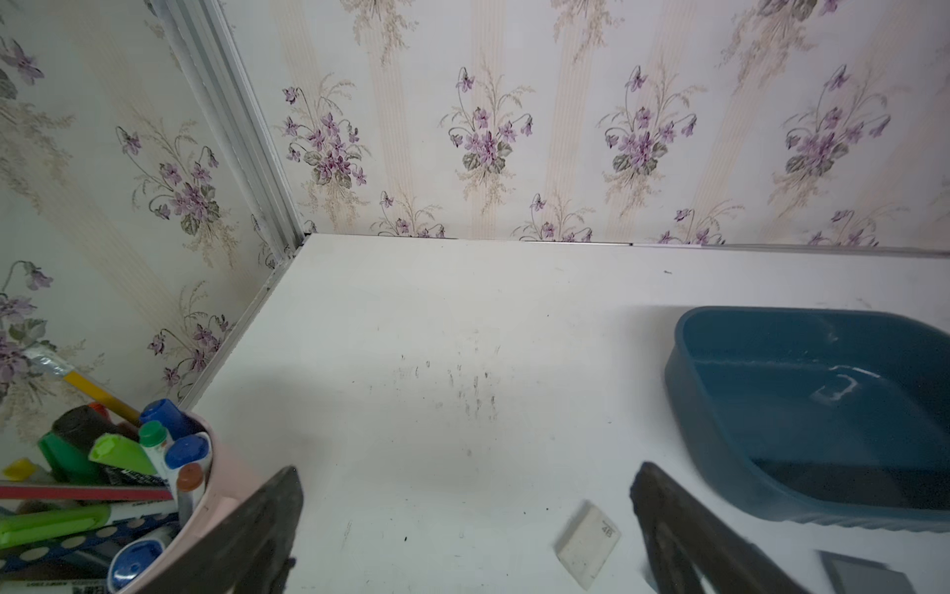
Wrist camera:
Q: Which way is the off-white eraser located at (589, 541) from the hand, and how far along each of the hand's axes, in cm? Return JSON. Use signs: + is right and down and forward.
A: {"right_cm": 8.9, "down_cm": 17.8, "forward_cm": 8.1}
